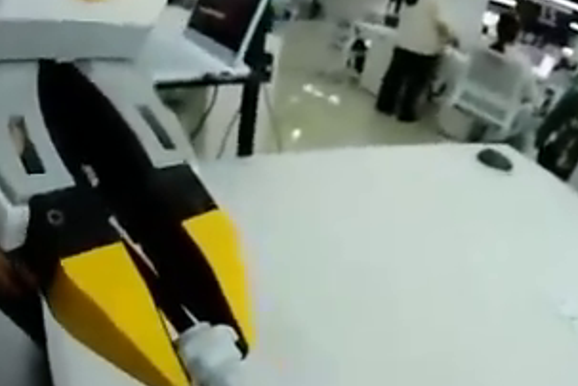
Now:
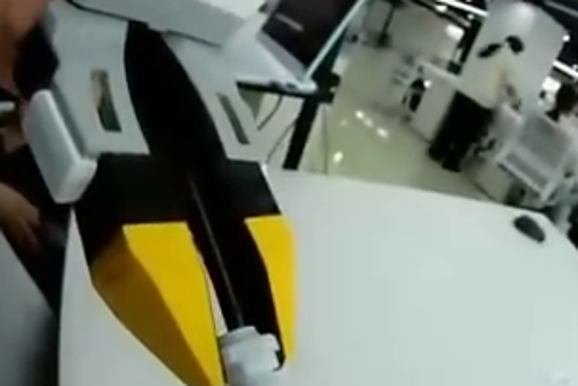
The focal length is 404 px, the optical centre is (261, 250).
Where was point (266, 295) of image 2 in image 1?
[216, 289]
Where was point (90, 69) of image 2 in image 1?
[7, 118]
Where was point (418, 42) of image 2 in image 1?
[351, 4]
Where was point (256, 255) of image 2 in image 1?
[198, 254]
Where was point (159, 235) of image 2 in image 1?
[96, 261]
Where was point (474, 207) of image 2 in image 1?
[434, 151]
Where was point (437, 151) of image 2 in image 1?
[387, 106]
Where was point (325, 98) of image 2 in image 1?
[263, 78]
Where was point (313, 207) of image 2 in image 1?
[274, 188]
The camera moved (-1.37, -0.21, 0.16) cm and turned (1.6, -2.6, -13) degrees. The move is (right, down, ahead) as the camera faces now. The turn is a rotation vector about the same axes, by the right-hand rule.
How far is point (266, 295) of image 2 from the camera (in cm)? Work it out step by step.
Same point in image 1: (216, 289)
Lens distortion: small
Without the rotation = (216, 289) rotated by (-1.6, 2.6, 13) degrees = (225, 291)
Parallax in x = 225 - 266 = -41 px
Pixels from centre = 225 - 261 = -36 px
Depth = (focal length × move right - pixels from centre × move ahead) / parallax = (404 × (-1.37) - (-36) × 0.16) / (-41) = (-553.48 - (-5.76)) / (-41) = -547.72 / (-41) = 13.4 cm
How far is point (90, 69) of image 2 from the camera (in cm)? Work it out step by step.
Same point in image 1: (7, 118)
Lens distortion: too large to triangulate
Depth by eye ≈ 10.7 cm
